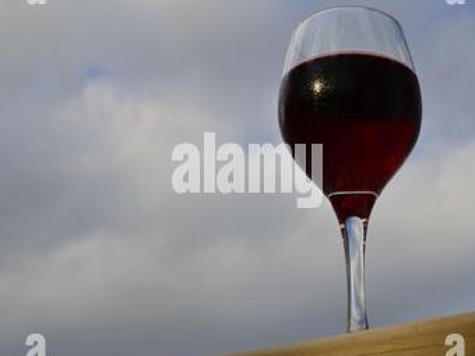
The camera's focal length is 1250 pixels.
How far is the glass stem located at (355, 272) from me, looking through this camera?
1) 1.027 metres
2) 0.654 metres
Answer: 2
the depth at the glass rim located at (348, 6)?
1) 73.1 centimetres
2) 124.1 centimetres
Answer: 1
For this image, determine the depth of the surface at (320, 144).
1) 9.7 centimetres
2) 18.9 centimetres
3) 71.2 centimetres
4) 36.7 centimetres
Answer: 3
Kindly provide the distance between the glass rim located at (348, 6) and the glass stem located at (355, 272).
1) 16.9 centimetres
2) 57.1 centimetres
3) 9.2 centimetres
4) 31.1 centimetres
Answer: 1
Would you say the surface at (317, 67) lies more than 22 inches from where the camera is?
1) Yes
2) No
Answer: 1
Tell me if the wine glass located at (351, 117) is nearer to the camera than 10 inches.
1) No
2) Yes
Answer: 1
